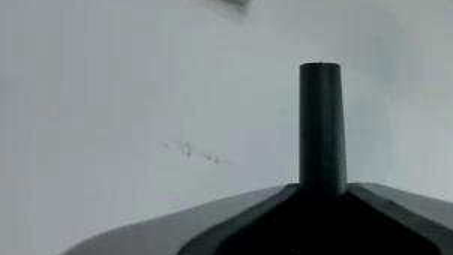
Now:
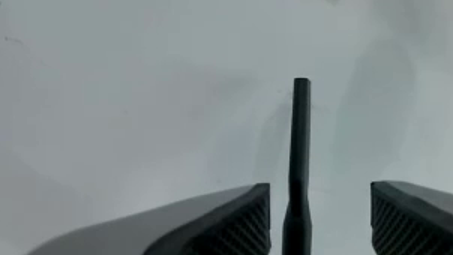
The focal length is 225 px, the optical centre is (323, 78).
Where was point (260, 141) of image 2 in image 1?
[150, 213]
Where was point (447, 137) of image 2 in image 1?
[405, 166]
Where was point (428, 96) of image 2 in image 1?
[375, 124]
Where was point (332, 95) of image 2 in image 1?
[242, 143]
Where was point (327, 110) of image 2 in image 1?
[238, 163]
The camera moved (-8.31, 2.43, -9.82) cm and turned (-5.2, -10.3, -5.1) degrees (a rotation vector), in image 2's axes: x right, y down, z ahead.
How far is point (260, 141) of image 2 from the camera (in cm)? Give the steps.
Match in image 1: (150, 213)
Lens distortion: too large to triangulate
Estimated depth: about 37.3 cm
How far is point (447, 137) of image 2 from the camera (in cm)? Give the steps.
Match in image 1: (405, 166)
Lens distortion: too large to triangulate
Estimated depth: about 61.9 cm
